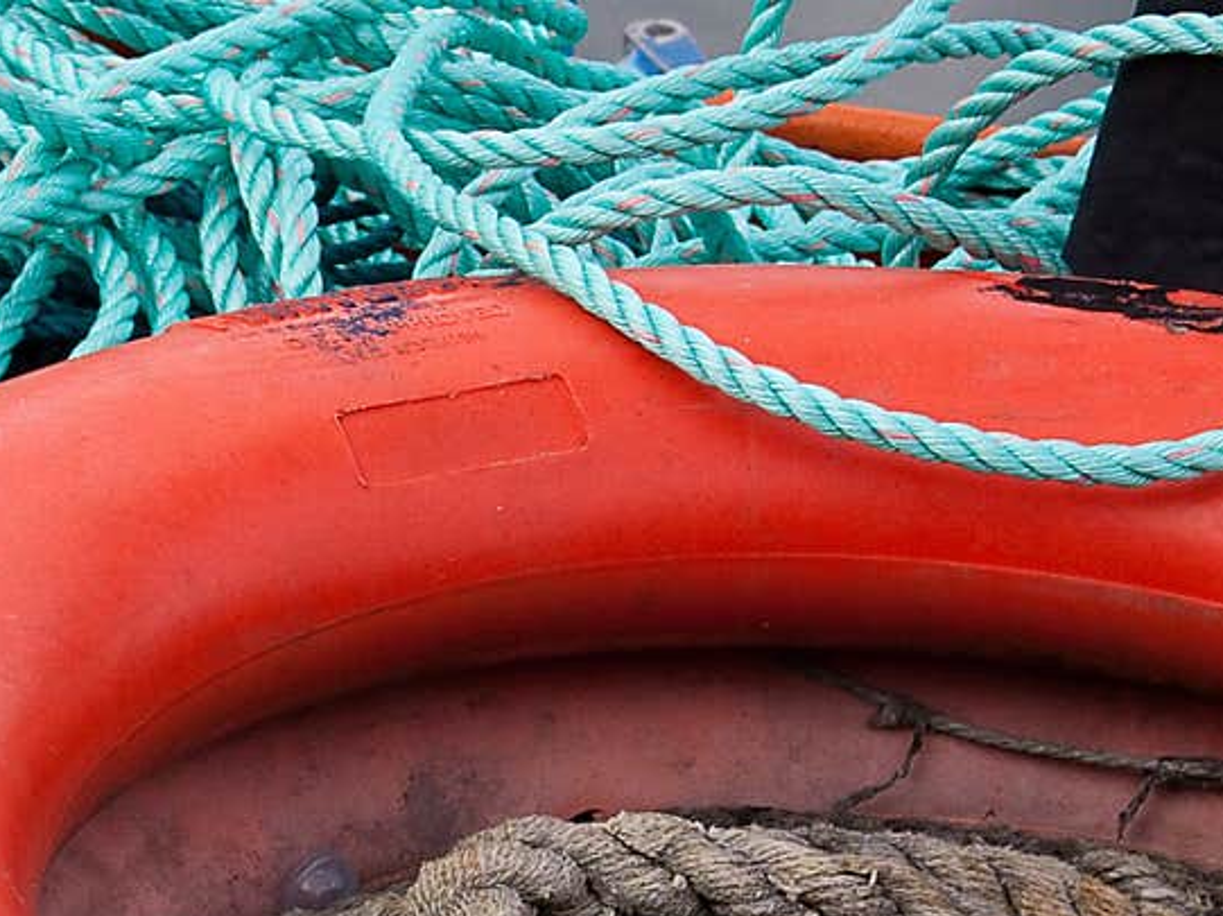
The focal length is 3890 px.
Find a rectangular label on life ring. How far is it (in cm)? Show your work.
Location: (464, 430)
Endpoints: (351, 446), (582, 412)
Span in pixels = √((582 - 351)² + (446 - 412)²) = 233 px
Real span ≈ 7.3 cm
Depth = focal length · real span / span in pixels = 3890 · 7.3 / 233 = 121.9 cm
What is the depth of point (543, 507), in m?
1.22
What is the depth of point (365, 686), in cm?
126.1
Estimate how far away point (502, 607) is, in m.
1.24
